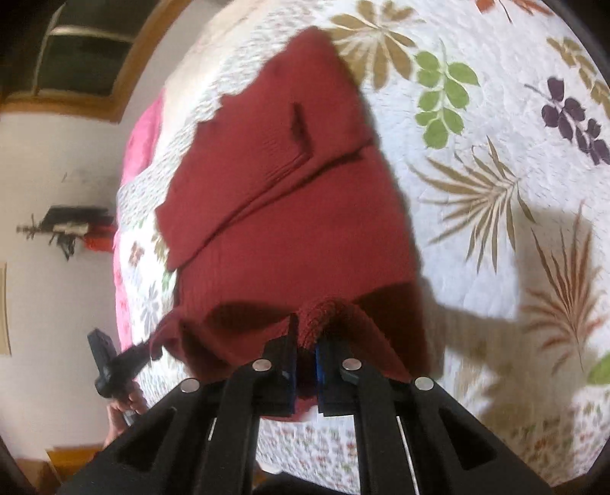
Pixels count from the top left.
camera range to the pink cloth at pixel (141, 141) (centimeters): 67.9
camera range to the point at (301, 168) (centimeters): 21.1
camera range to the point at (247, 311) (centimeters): 25.7
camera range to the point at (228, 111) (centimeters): 31.0
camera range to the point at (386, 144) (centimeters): 16.2
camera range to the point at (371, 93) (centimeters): 16.2
